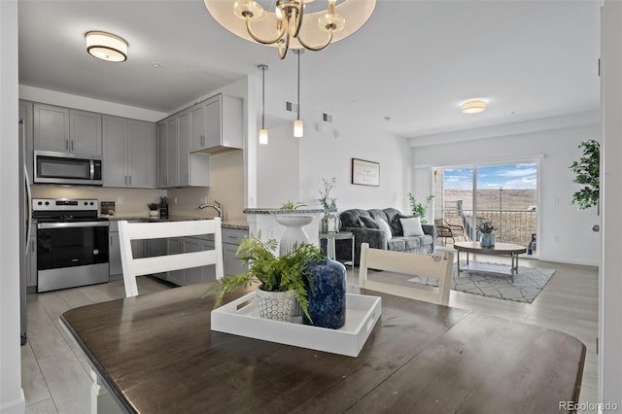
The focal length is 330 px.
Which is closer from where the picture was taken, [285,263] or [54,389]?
[285,263]

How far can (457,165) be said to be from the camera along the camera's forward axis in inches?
288

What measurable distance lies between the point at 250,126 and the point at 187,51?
3.37 ft

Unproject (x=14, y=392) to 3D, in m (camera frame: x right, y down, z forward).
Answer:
(-1.51, 0.94, 1.66)

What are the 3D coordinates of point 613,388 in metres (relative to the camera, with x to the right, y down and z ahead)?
(0.67, 0.40, 0.72)

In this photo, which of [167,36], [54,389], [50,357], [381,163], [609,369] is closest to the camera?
[609,369]

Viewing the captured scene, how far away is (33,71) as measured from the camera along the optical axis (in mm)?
3686

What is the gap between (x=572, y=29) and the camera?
292 cm

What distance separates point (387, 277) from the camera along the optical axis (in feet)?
15.2

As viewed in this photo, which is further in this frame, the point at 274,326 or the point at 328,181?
the point at 328,181

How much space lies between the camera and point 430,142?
7461 mm

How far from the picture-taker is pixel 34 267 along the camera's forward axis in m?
3.80

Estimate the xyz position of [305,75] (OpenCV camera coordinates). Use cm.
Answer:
(-6, -159, 394)

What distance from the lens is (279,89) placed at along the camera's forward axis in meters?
4.49

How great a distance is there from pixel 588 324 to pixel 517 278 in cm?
173

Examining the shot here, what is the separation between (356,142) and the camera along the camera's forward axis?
6277mm

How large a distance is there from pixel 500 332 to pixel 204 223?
4.52 ft

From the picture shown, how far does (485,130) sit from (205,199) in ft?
18.5

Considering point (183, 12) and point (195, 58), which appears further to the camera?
point (195, 58)

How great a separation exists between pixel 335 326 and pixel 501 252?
4345 mm

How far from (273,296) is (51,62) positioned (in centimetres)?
411

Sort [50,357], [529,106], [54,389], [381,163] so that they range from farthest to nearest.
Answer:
[381,163], [529,106], [50,357], [54,389]

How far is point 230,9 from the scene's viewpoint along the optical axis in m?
1.60
